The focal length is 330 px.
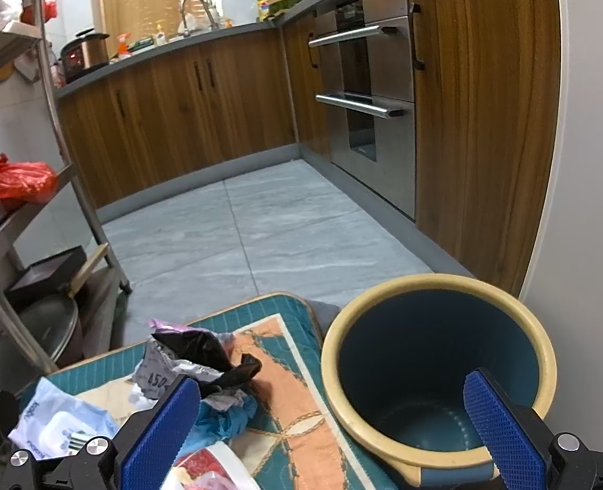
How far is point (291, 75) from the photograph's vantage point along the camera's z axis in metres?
1.458

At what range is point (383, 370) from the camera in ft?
1.452

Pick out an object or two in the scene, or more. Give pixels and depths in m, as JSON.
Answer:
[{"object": "bin", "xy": [438, 358], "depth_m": 0.428}]

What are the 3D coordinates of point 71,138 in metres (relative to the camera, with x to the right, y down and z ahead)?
(-1.162, -0.573, 1.291)

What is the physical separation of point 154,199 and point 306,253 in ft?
3.461

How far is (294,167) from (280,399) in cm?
144.4

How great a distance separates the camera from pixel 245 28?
1308mm

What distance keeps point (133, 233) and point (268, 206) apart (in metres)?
0.643

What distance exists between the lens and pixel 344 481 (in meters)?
0.230

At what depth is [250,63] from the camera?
1.423 metres

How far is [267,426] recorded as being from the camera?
0.295 metres

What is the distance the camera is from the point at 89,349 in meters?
0.604

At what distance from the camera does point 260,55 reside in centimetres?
141.5

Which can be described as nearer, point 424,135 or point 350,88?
point 424,135

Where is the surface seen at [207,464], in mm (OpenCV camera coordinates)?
(-87, 185, 229)

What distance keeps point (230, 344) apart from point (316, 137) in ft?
3.886

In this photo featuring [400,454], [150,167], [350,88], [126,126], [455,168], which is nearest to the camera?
[400,454]

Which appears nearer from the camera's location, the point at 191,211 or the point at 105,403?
the point at 105,403
